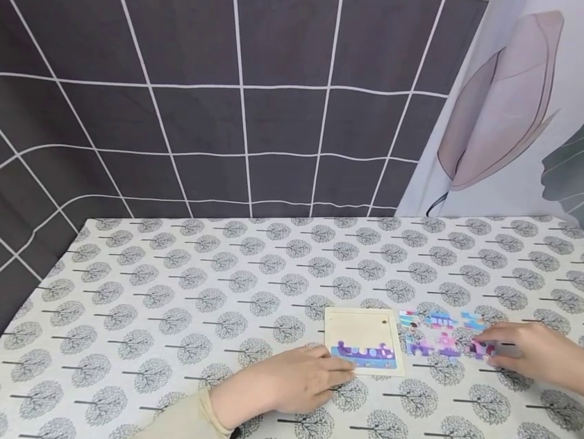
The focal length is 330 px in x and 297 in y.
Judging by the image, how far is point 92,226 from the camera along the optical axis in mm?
653

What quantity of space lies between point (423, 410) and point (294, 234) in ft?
1.226

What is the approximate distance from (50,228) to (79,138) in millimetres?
192

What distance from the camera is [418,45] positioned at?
43.5 centimetres

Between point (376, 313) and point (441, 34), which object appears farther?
point (376, 313)

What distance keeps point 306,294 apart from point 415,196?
30.5 centimetres

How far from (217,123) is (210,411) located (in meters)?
0.420

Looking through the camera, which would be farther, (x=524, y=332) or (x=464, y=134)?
(x=464, y=134)

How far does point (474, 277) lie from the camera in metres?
0.563

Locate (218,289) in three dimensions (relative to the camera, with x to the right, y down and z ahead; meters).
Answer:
(-0.125, 0.133, 0.551)

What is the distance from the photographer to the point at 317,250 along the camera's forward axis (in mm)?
615

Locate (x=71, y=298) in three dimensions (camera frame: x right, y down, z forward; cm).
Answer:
(-36.2, 14.4, 53.4)

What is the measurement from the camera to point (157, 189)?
615mm

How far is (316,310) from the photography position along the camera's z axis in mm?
520

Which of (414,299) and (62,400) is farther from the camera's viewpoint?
(414,299)

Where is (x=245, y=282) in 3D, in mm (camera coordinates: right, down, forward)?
(-81, 121, 564)

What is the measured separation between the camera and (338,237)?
64.2 cm

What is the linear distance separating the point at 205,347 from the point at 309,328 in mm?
157

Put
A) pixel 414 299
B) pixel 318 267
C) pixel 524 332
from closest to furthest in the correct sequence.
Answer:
1. pixel 524 332
2. pixel 414 299
3. pixel 318 267

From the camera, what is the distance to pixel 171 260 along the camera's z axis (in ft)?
1.953

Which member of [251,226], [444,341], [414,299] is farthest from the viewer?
[251,226]

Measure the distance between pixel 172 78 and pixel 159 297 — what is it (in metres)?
0.371

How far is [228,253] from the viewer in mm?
611
